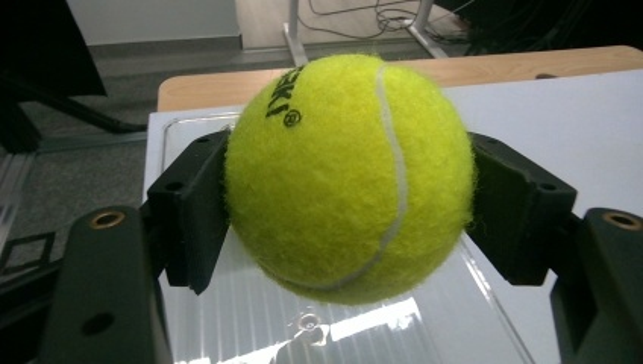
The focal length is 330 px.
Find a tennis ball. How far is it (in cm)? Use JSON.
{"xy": [349, 156], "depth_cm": 7.3}
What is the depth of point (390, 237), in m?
0.076
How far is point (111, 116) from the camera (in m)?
1.302
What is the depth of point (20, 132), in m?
1.093
